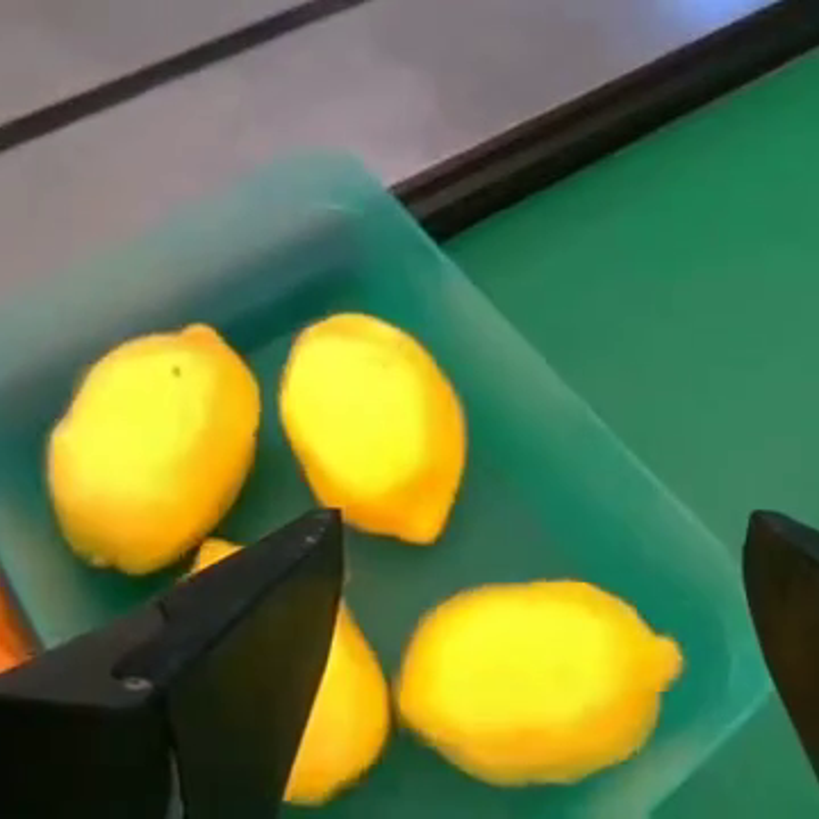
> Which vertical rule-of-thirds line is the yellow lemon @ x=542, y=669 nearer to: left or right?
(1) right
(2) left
(1)
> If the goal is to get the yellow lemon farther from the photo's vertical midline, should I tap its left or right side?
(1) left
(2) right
(1)
